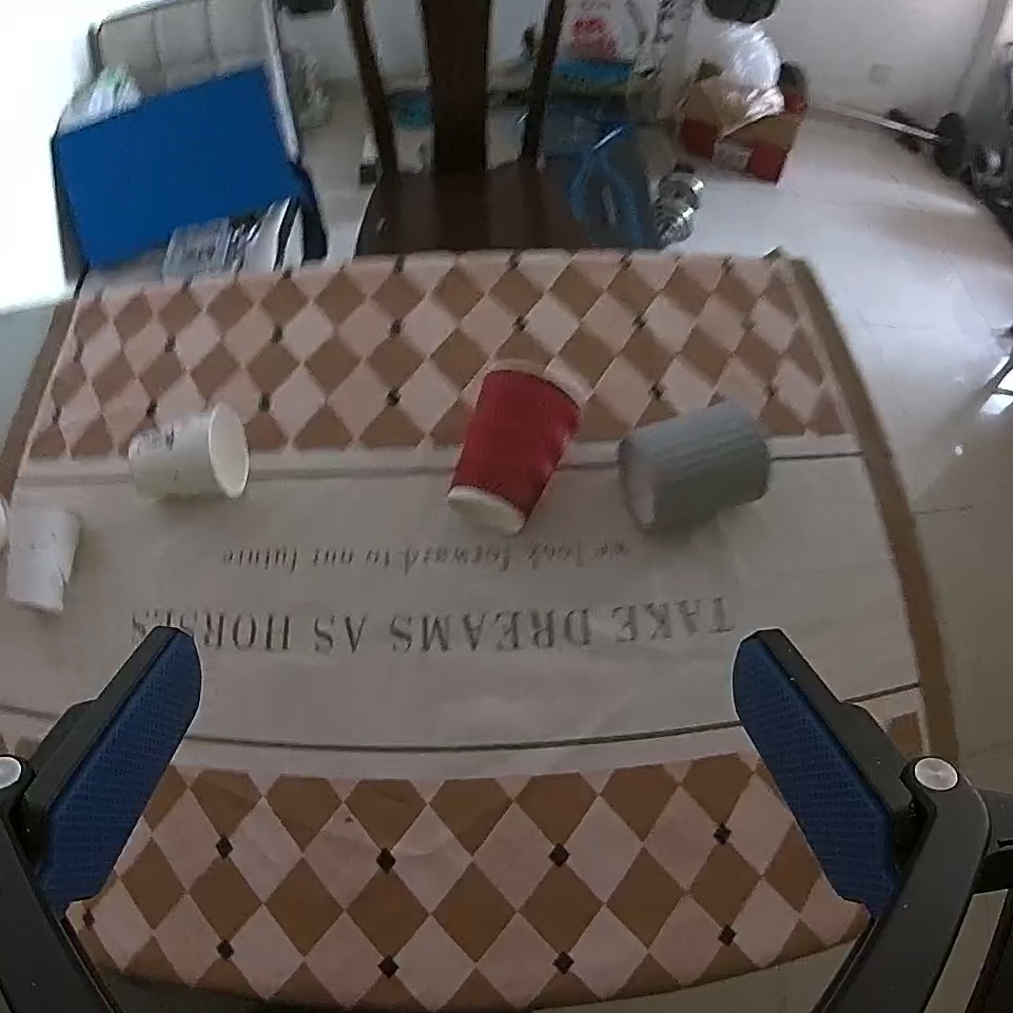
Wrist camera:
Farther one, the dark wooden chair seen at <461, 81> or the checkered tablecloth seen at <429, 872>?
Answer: As for the dark wooden chair seen at <461, 81> and the checkered tablecloth seen at <429, 872>, the farther away is the dark wooden chair.
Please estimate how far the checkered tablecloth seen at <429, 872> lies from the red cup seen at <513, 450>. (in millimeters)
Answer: Straight-line distance, the checkered tablecloth seen at <429, 872> to the red cup seen at <513, 450>: 313mm.
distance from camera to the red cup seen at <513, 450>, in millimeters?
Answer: Measured from the camera, the red cup seen at <513, 450> is 476mm away.
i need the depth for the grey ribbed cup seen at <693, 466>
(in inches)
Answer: From the lens, the grey ribbed cup seen at <693, 466> is about 17.9in away.
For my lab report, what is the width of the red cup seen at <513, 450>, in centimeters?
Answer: The width across the red cup seen at <513, 450> works out to 7.5cm.
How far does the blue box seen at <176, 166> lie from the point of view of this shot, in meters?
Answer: The distance from the camera to the blue box seen at <176, 166> is 1.044m.
